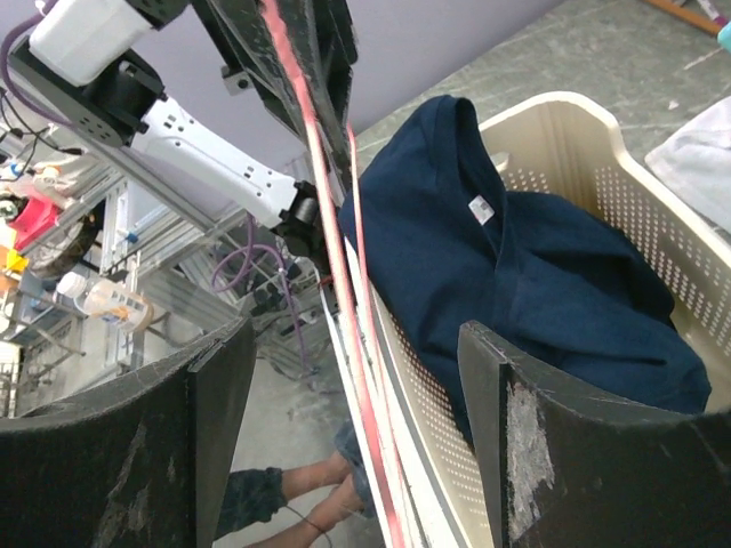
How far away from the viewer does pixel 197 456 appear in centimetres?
9.7

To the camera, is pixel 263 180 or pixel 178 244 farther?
pixel 178 244

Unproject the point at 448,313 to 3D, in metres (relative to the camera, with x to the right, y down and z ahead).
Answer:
(0.069, 0.040, 0.417)

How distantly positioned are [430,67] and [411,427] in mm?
698

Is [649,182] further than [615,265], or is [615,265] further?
[615,265]

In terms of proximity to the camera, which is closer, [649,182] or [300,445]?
[649,182]

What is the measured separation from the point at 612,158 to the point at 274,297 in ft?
3.53

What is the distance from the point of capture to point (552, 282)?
38.5cm

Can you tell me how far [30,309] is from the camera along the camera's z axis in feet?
8.06

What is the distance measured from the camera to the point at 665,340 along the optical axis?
0.32 m

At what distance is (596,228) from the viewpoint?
42.8 centimetres

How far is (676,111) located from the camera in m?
0.57

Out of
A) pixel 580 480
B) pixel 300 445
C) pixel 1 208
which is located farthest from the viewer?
pixel 300 445

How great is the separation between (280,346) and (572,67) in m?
1.16

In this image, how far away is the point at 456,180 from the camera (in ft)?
1.38

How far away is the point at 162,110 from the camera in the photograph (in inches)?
20.01

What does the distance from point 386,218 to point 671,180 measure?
13.78 inches

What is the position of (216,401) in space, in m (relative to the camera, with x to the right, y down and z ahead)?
(-0.038, 0.032, 0.109)

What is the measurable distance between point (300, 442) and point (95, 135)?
4.196 feet

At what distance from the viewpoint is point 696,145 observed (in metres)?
0.51

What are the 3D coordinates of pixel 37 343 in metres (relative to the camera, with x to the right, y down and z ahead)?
(-1.942, 0.417, 2.558)

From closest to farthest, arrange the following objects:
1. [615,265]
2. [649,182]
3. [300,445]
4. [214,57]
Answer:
1. [649,182]
2. [615,265]
3. [214,57]
4. [300,445]

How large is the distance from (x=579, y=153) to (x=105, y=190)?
1.28 meters
